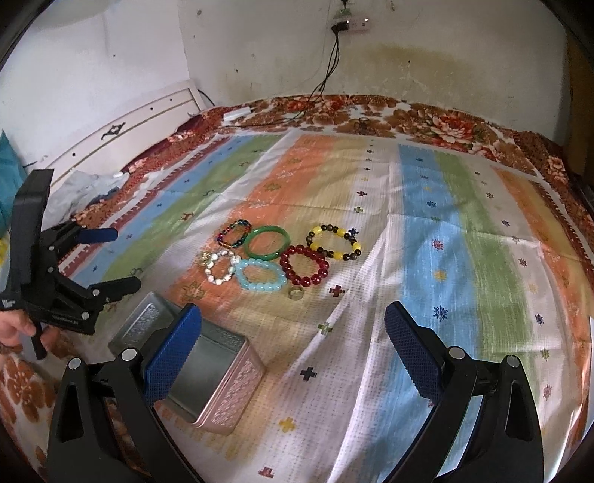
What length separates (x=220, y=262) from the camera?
13.41 inches

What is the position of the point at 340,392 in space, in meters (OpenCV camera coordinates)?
(0.041, 0.142, 0.181)

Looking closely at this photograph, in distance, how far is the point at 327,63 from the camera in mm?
802

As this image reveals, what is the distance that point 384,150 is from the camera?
58.7 centimetres

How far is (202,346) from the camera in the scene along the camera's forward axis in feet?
0.548

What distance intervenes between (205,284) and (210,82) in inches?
51.42

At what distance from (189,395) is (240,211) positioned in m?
0.348

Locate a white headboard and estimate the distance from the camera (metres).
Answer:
[122, 137], 0.769 metres

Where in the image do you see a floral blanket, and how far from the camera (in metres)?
(428, 118), 0.701 metres

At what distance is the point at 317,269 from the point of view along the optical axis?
1.018 ft

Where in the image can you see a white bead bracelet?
(220, 268)

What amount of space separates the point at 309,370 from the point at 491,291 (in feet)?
0.896

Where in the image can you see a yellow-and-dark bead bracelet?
[336,243]

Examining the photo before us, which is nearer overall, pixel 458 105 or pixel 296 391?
pixel 296 391

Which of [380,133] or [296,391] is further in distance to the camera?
[380,133]

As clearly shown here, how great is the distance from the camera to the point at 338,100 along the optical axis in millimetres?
885

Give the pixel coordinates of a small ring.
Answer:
(295, 293)

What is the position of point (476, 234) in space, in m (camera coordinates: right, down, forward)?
(0.317, -0.014, 0.316)

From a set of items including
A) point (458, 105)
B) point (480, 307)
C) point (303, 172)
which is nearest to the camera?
point (480, 307)

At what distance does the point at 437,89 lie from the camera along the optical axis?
0.689 m

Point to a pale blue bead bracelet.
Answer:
(261, 280)

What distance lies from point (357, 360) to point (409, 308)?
0.313 feet

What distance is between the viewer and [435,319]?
0.230 meters
